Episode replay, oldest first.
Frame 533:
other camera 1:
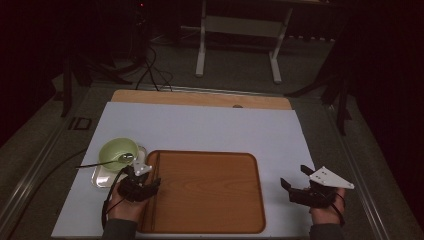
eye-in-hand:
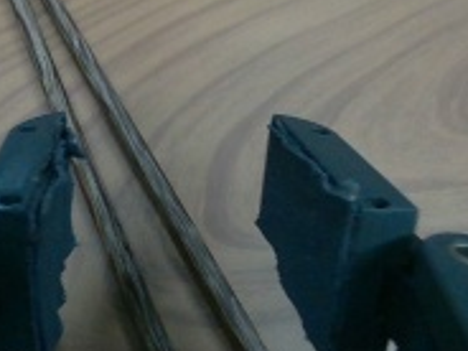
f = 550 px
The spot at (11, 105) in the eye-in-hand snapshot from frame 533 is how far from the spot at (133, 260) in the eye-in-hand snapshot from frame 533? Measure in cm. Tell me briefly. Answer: My estimate is 5.3 cm.
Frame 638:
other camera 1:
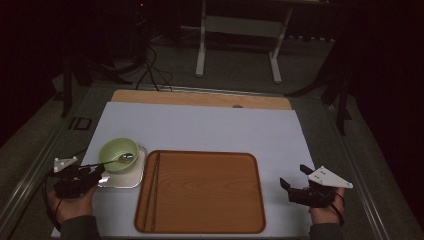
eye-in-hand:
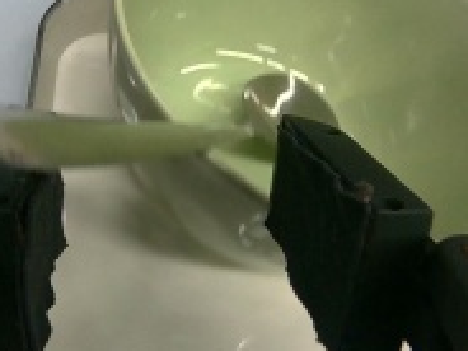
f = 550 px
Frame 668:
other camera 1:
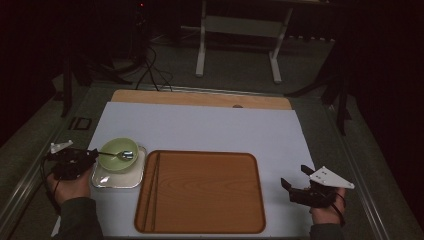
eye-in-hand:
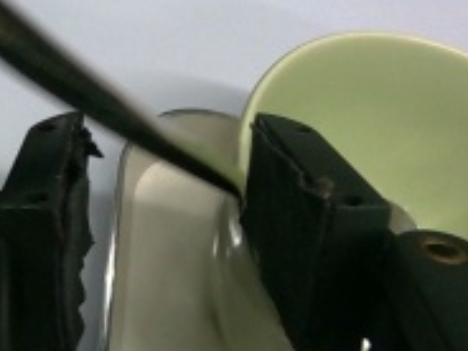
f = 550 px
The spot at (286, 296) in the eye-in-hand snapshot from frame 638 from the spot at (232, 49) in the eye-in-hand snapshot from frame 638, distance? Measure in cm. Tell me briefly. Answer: The distance is about 8.8 cm.
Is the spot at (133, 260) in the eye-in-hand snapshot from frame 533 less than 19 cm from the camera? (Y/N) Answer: Y.
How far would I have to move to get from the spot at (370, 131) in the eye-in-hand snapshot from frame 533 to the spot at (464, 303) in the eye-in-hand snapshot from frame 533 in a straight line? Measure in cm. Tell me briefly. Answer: Somewhere around 9.4 cm.
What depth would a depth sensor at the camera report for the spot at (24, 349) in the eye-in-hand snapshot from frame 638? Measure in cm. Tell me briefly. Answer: 7.6 cm or so.
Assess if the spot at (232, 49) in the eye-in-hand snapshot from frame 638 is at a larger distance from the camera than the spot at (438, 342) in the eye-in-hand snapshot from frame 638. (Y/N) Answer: Y.
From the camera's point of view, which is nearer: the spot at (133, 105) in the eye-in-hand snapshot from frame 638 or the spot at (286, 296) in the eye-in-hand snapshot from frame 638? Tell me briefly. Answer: Closer: the spot at (133, 105) in the eye-in-hand snapshot from frame 638
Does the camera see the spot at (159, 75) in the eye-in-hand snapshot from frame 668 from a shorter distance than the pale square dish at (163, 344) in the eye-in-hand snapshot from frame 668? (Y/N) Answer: N.
